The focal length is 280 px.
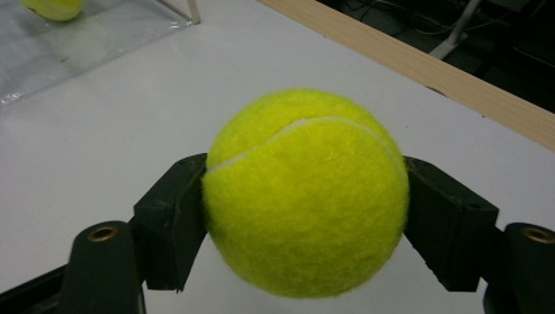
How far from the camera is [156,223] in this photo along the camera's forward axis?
6.7 cm

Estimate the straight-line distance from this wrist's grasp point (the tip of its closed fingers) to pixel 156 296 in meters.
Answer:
0.14

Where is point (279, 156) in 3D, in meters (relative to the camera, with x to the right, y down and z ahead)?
(0.001, 0.000, 0.072)

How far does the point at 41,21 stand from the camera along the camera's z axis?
1.181ft

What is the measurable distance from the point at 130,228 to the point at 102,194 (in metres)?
0.19

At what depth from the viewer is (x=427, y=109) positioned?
0.942 feet

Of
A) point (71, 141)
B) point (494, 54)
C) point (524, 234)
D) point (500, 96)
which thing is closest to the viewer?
point (524, 234)

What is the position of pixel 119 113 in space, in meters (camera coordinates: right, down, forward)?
(-0.153, -0.043, 0.276)

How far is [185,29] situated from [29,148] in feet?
0.71

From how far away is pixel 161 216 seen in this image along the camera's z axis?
0.07m

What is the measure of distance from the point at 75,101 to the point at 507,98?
47.1 cm

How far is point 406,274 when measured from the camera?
198 mm

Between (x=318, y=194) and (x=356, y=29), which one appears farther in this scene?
(x=356, y=29)

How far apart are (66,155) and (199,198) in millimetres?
229

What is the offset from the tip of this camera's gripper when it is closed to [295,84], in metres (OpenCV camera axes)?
(0.011, -0.087, 0.195)

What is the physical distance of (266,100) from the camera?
8.4cm

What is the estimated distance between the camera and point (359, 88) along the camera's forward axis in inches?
12.03

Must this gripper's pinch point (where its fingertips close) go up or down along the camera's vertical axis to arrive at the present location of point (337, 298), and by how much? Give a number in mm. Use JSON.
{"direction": "down", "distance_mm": 85}

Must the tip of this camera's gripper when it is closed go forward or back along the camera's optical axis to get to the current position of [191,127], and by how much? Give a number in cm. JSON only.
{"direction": "forward", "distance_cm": 15.7}

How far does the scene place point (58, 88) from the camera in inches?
11.52

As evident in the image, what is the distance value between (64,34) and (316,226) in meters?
0.42

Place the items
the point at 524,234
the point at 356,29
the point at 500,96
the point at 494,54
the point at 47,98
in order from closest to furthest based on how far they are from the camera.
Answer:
the point at 524,234 < the point at 47,98 < the point at 500,96 < the point at 356,29 < the point at 494,54

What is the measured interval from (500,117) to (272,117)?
340mm

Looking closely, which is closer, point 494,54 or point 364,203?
point 364,203

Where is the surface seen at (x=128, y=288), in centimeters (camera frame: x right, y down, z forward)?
(-2.6, 2.3, 5.0)

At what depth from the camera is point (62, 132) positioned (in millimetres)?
260

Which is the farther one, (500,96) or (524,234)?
(500,96)
